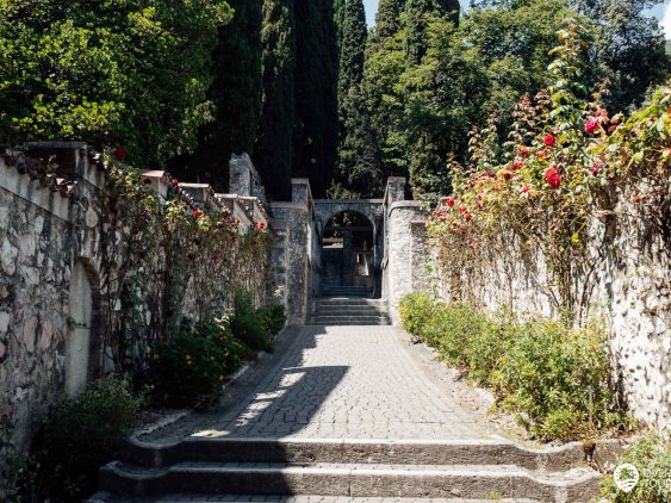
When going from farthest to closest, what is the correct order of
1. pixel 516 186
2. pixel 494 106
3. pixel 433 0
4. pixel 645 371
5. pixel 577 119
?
pixel 433 0 > pixel 494 106 > pixel 516 186 > pixel 577 119 > pixel 645 371

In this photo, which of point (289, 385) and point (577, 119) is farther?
point (289, 385)

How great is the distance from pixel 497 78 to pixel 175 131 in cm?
1234

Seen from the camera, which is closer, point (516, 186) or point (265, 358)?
point (516, 186)

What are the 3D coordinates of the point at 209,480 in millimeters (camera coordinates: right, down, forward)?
(-933, 1694, 4690)

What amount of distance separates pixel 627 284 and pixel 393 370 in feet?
16.5

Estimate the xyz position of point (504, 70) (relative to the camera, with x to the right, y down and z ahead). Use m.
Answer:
(5.59, -5.97, 20.94)

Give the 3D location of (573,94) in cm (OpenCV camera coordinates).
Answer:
(219, -144, 582)

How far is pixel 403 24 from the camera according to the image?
30.8 m

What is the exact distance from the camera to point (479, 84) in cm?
2177

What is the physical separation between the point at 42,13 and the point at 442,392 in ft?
31.9

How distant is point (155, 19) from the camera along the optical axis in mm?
12630

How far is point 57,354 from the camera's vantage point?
4.89 meters

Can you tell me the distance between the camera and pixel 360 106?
104 feet

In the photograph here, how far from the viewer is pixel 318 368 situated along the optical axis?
9.39 metres

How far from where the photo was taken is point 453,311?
9.98 meters

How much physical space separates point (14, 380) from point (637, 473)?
4011 millimetres

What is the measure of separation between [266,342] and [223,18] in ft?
26.3

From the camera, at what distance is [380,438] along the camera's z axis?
526 cm

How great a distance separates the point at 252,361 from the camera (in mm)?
9633

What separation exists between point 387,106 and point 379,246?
6324mm

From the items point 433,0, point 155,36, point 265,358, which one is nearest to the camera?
point 265,358

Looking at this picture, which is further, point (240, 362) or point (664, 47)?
point (664, 47)
